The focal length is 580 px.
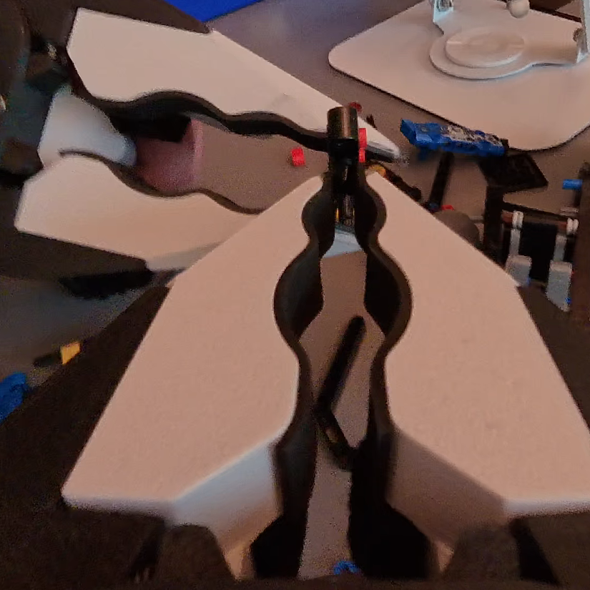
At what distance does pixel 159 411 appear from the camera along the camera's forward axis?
77 millimetres

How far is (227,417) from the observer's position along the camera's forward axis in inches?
2.99

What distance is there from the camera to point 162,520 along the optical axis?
67 mm

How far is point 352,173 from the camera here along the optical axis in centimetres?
13.3

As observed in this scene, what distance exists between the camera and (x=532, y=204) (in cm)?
31.6

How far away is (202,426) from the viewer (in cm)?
7.5

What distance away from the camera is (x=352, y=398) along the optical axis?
262 mm

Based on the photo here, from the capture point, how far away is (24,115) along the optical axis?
0.573 feet

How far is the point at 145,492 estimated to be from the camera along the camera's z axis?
69 mm
